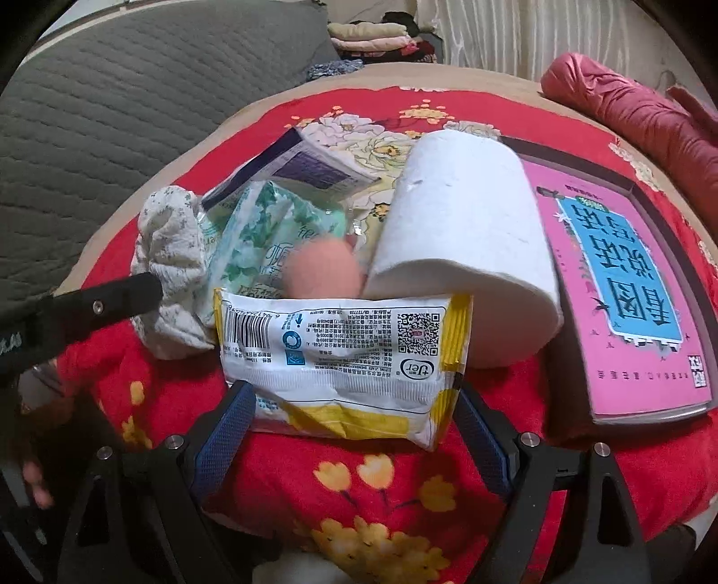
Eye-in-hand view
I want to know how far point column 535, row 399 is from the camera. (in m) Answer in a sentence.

Point column 535, row 399 has a depth from the camera of 0.113 meters.

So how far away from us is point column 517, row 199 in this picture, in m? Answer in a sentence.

In this image, the depth of point column 517, row 199 is roughly 0.109 meters.

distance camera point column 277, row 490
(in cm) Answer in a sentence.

The estimated depth of point column 277, row 490 from the camera is 11.1 centimeters.

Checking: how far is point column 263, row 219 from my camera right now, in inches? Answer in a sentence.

In camera coordinates, point column 263, row 219 has a depth of 4.6 inches.

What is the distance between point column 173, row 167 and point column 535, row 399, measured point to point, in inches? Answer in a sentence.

The distance of point column 173, row 167 from point column 535, row 399 is about 27.2 inches.

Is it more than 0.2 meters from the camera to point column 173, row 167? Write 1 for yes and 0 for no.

1

